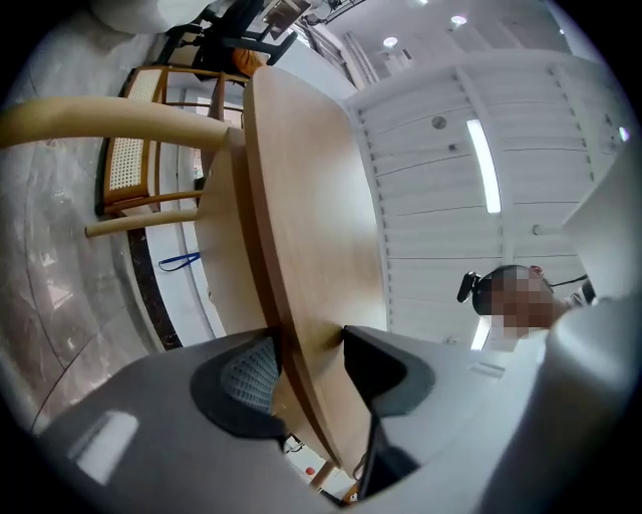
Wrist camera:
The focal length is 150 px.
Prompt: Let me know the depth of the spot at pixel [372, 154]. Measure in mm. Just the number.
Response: 2449

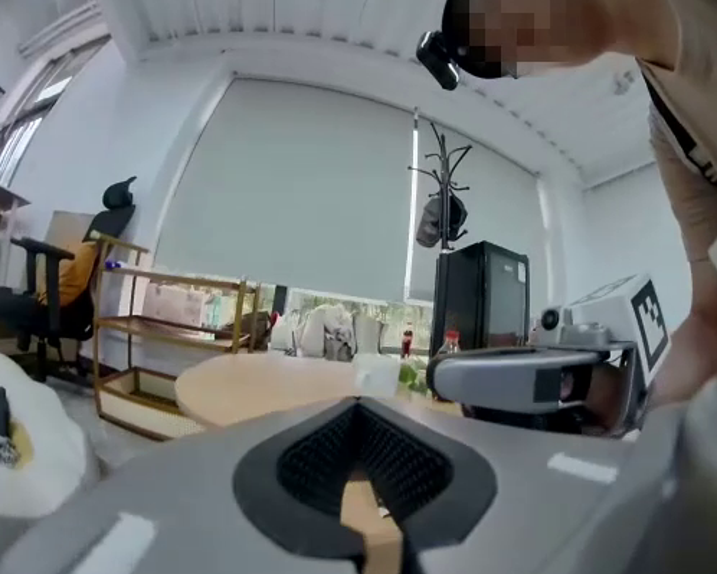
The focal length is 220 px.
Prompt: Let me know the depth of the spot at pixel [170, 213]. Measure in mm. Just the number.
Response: 1255

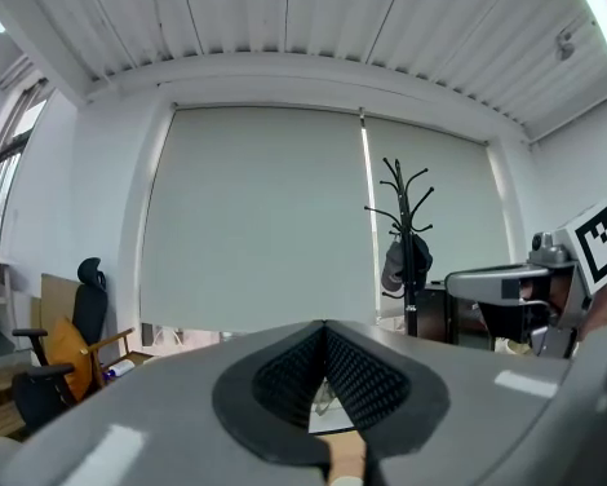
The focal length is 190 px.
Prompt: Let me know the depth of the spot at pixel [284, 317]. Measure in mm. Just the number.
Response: 1365

